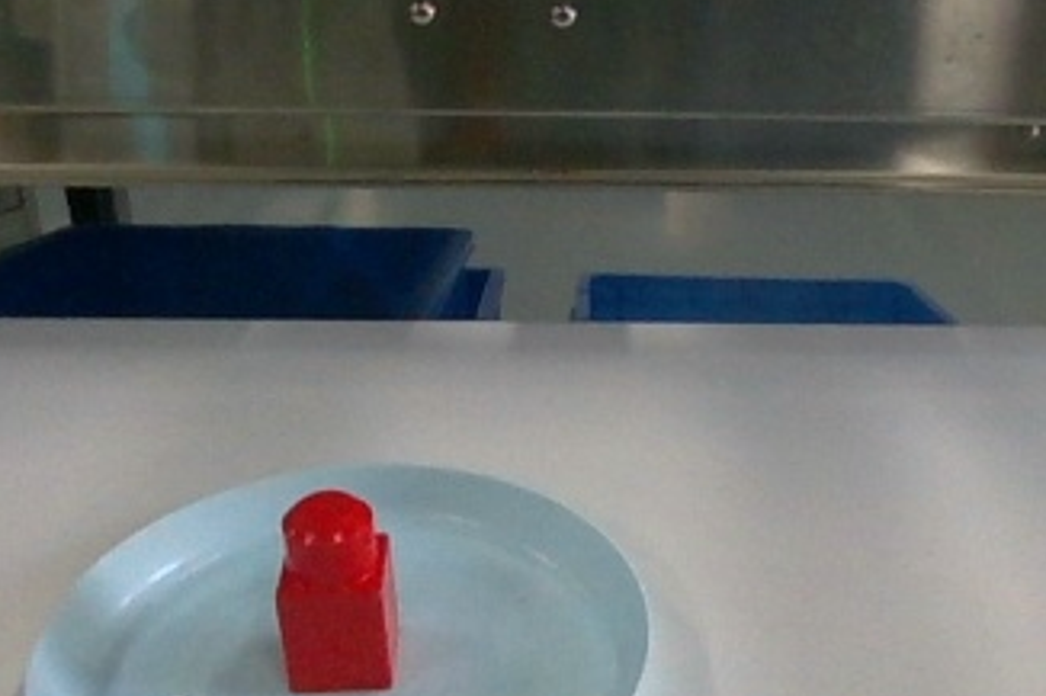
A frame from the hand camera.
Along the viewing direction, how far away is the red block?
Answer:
around 36.8 centimetres
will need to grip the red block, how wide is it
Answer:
around 3.2 centimetres
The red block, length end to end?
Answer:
around 6.1 centimetres
